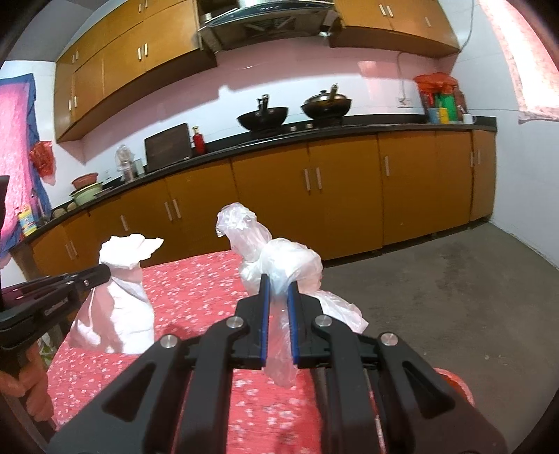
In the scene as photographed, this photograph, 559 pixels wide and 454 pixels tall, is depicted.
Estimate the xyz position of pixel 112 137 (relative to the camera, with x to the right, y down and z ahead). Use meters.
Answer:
(-1.537, -0.835, 1.412)

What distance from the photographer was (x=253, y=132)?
3.979ft

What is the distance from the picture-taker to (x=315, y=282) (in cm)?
12.6

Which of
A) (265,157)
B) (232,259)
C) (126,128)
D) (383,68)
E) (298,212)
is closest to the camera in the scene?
(232,259)

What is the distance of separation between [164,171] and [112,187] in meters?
1.077

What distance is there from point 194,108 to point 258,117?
68.8 cm

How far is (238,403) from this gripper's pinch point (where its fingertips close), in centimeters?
18.4

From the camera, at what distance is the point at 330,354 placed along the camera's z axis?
0.063m

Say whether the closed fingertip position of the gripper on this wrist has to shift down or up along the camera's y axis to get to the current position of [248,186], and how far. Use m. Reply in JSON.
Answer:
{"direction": "up", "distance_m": 0.243}

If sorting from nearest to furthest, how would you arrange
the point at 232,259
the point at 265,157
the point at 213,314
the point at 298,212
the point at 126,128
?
the point at 213,314, the point at 232,259, the point at 265,157, the point at 298,212, the point at 126,128

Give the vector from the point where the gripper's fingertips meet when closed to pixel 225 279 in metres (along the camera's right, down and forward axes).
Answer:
(-0.114, 0.075, 0.315)

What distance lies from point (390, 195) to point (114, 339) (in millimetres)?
1237

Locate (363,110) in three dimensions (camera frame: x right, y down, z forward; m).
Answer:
(0.651, -0.897, 1.378)

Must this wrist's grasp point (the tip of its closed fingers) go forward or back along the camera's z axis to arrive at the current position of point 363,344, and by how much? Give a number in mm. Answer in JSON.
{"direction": "back", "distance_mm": 60}

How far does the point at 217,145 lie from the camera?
57.65 inches

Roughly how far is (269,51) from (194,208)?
1.288 m

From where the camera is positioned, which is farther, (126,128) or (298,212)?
(126,128)

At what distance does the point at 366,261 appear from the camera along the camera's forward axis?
1198mm

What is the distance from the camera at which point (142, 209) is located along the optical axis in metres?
1.079

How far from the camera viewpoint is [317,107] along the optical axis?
3.572ft

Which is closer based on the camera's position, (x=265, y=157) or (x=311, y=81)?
(x=265, y=157)

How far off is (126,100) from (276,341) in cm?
199.2

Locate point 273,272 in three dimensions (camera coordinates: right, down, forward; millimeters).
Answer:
(-3, 25, 121)

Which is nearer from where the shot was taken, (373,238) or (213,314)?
(213,314)

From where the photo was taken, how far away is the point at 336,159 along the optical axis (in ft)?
3.271

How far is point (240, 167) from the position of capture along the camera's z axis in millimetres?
1012

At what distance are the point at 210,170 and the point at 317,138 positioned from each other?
55.1 centimetres
